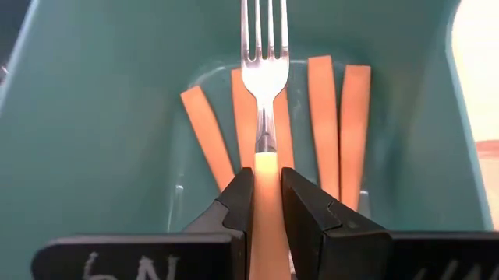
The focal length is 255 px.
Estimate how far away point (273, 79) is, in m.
0.111
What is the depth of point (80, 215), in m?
0.122
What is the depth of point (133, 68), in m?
0.157
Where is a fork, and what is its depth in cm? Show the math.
Pixel: (264, 62)
Opposite edges: (241, 76), (287, 76)
Size in the image = 287 - 241 = 46 px
Real size: about 2.0 cm
Distance = focal length * real size / size in the image = 255 * 2.0 / 46 = 11.1 cm
